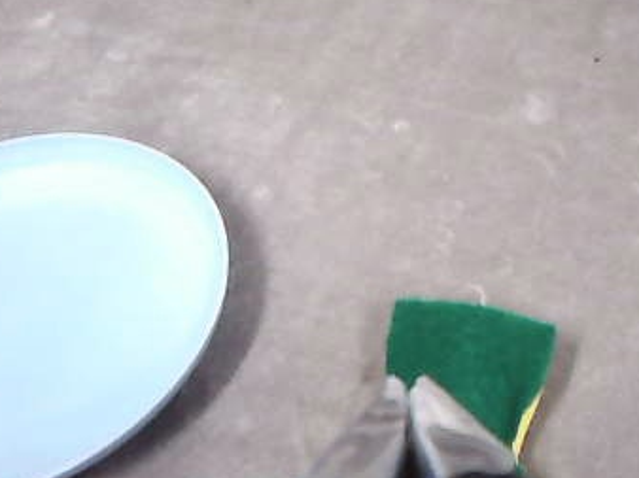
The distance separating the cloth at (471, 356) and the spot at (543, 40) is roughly 249 millimetres.
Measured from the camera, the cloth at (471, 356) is 328 millimetres away.
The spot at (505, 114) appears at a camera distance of 463 millimetres.
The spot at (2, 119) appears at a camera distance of 514 millimetres.
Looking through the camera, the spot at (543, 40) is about 499 millimetres away.
